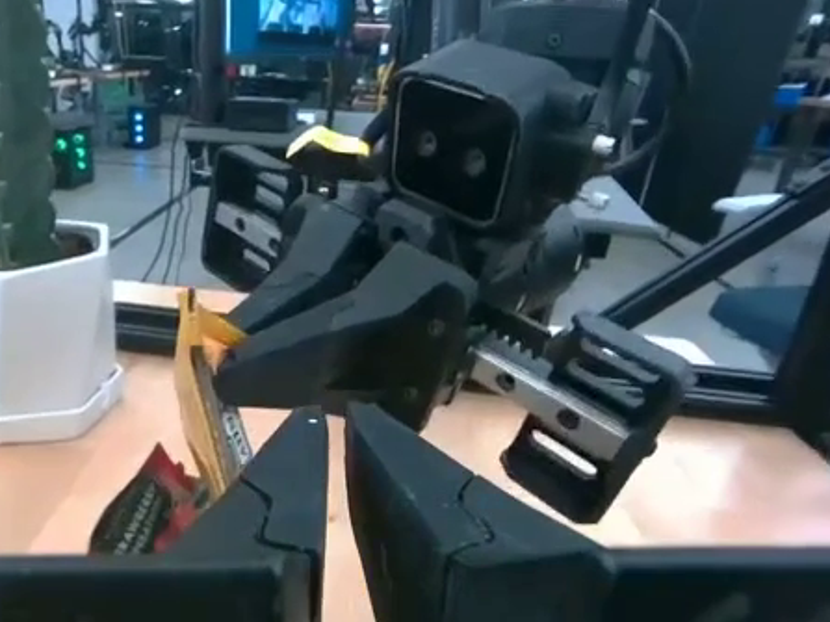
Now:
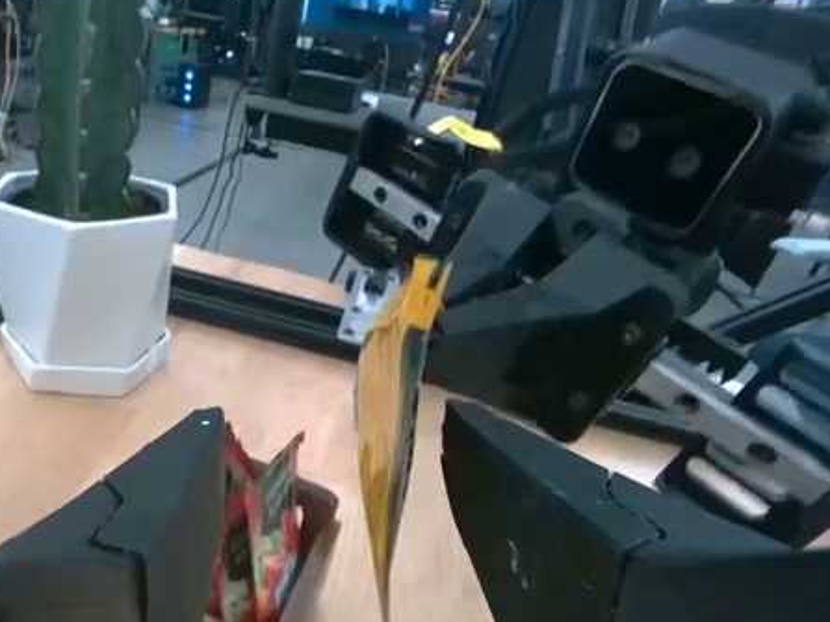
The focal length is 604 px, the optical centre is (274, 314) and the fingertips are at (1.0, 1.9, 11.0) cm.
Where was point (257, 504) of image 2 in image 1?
[188, 515]
